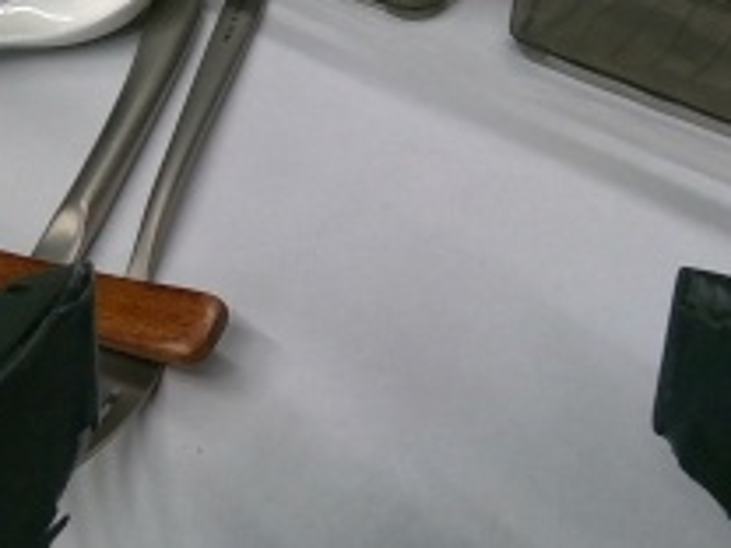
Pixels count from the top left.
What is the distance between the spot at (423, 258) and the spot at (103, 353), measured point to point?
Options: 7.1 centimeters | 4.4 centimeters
7.1 centimeters
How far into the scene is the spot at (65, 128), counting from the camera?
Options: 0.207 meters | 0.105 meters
0.207 meters
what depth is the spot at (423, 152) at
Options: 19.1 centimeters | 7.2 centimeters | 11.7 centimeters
19.1 centimeters
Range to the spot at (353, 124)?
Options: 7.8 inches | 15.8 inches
7.8 inches
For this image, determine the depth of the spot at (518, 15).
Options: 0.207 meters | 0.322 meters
0.207 meters
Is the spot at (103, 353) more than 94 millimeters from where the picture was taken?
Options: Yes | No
Yes
